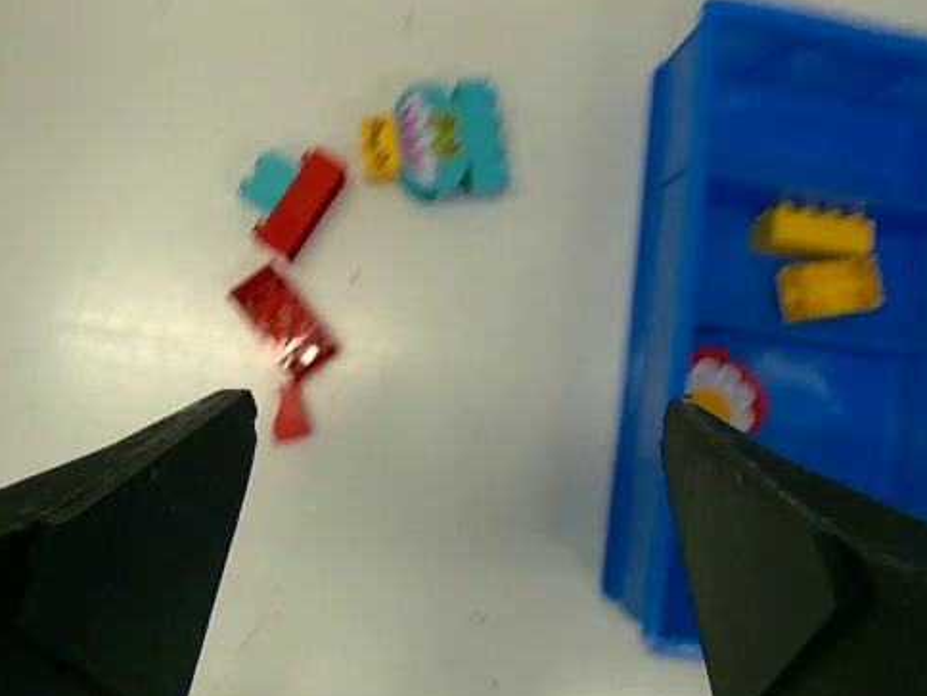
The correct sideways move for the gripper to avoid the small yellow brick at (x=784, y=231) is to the left.
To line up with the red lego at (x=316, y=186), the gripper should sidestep left.
